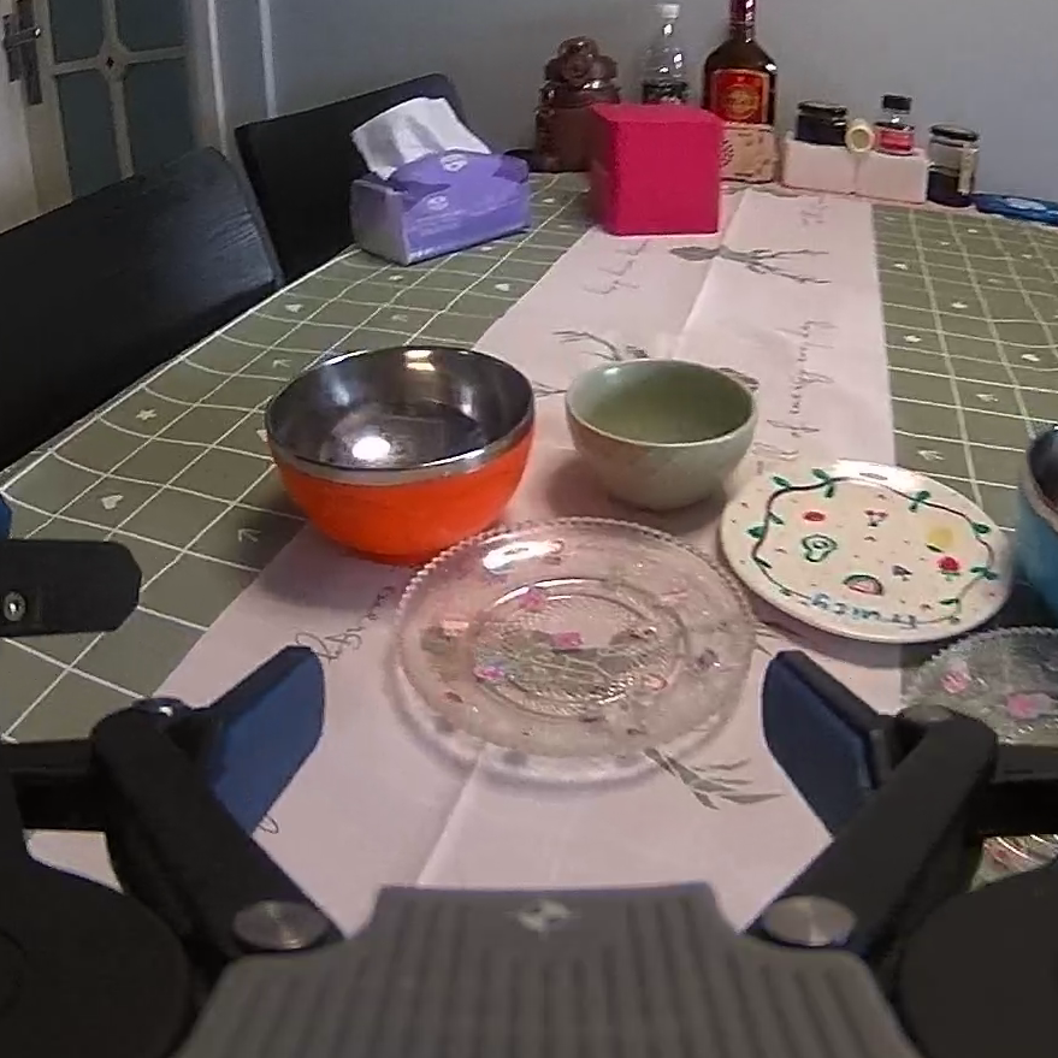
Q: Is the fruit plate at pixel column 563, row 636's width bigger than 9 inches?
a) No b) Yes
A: a
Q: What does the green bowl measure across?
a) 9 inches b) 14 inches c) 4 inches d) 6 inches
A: c
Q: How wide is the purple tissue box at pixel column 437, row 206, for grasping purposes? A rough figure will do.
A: 4 inches
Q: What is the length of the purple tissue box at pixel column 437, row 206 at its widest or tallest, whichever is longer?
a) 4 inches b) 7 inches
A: b
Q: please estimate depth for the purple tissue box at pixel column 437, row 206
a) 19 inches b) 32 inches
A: b
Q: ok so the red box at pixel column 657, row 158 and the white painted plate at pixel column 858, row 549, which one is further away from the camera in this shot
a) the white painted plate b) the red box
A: b
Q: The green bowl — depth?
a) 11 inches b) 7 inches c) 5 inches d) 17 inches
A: d
